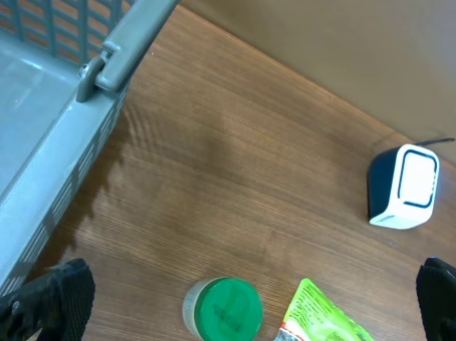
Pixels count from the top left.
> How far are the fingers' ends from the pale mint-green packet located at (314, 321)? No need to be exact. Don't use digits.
thirty-seven centimetres
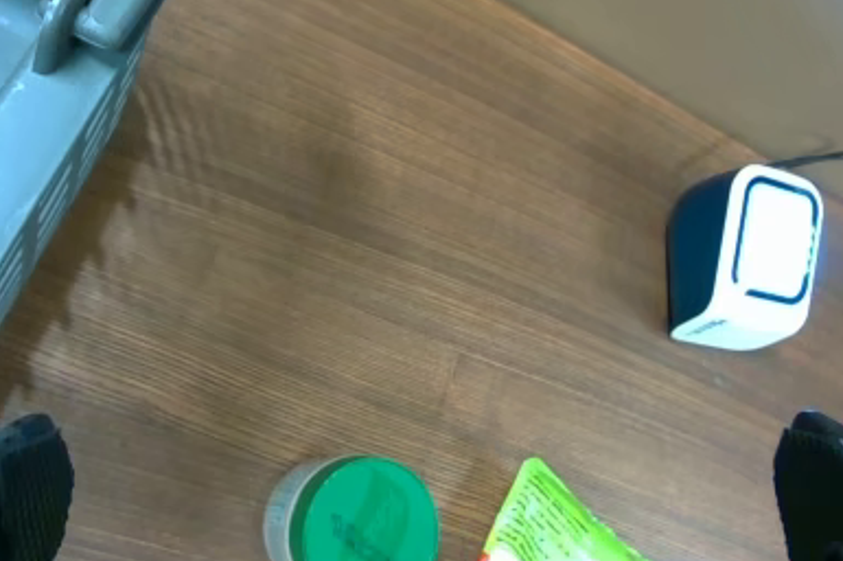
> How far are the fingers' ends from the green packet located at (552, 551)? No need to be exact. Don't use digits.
thirty-seven centimetres
